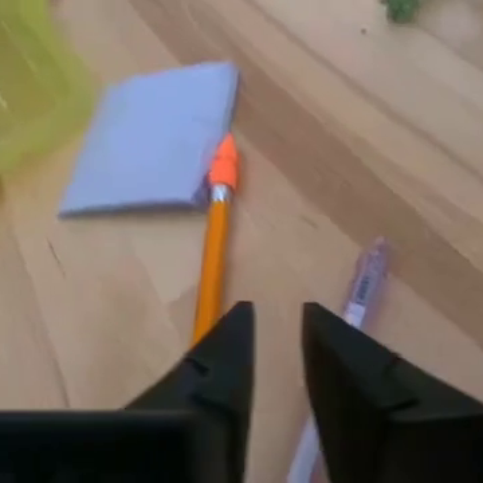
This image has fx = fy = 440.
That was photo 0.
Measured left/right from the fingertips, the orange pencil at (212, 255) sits 2.0 cm to the left.
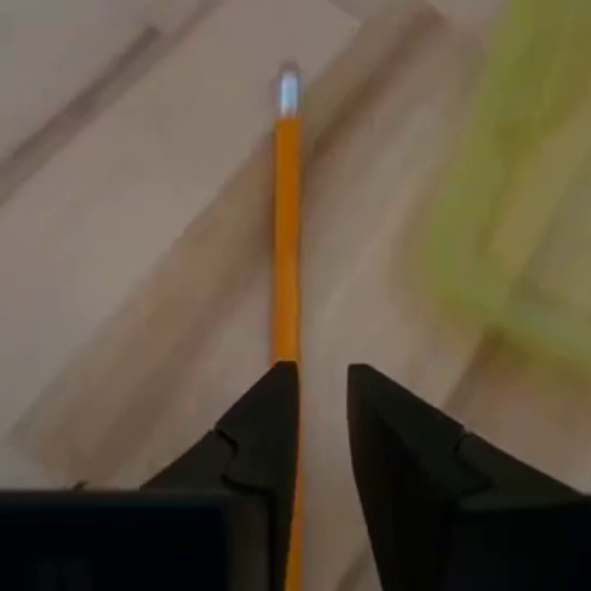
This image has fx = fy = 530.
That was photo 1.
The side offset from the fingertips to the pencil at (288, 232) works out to 0.8 cm to the left.
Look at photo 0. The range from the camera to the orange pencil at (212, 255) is 16.5 cm.
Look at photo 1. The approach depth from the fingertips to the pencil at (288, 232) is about 6.2 cm.
